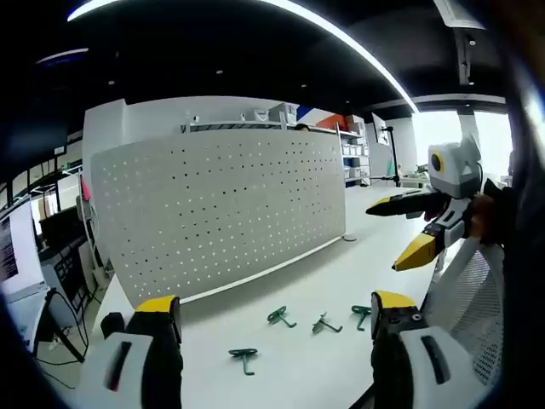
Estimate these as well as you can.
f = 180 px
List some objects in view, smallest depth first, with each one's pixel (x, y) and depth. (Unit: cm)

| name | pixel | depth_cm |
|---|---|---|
| green metal hook | [245, 353] | 21.0 |
| green metal hook | [364, 311] | 25.8 |
| green metal hook | [319, 325] | 26.3 |
| green metal hook | [275, 316] | 29.3 |
| white pegboard | [186, 216] | 34.0 |
| computer monitor | [381, 135] | 178.9 |
| metal storage shelf | [227, 124] | 231.1 |

